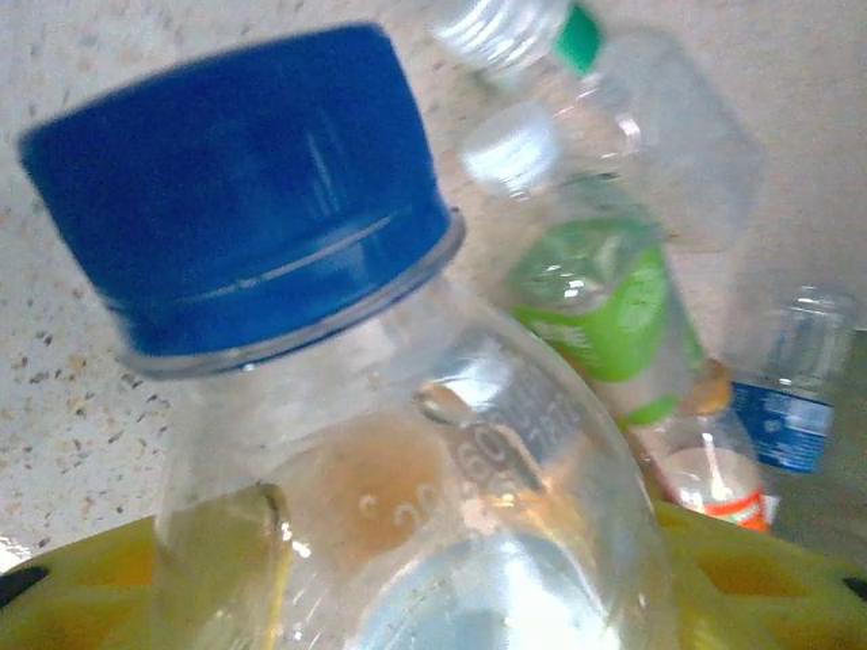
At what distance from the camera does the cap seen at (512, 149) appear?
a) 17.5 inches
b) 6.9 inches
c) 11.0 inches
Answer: b)
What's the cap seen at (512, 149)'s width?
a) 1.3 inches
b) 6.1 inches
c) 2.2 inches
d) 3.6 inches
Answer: a)
